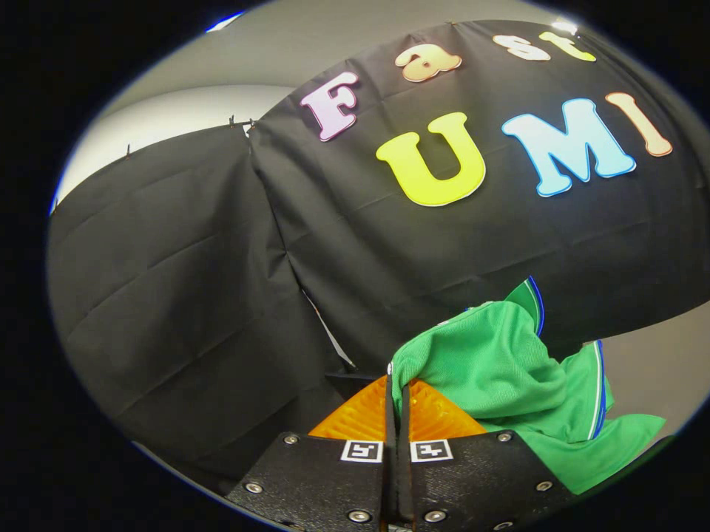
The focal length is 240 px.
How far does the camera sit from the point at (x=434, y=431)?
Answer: It's about 73 mm away.
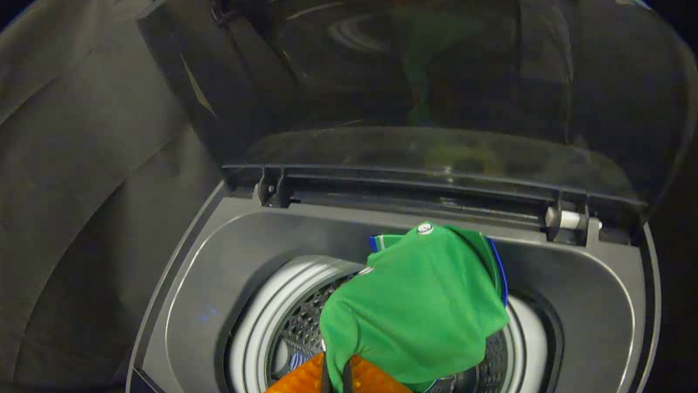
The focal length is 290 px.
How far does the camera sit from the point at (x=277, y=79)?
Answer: It's about 183 mm away.
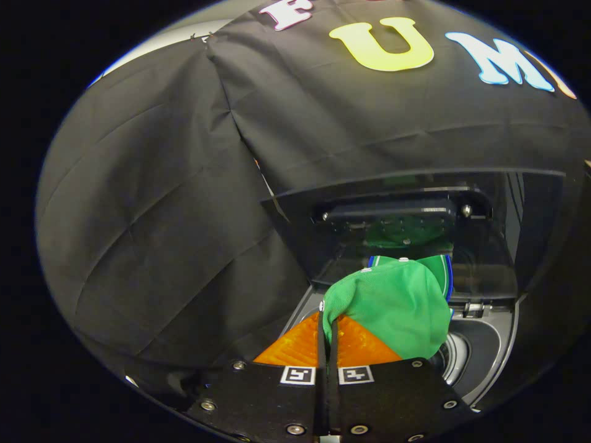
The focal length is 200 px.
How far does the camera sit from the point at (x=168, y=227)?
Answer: It's about 555 mm away.
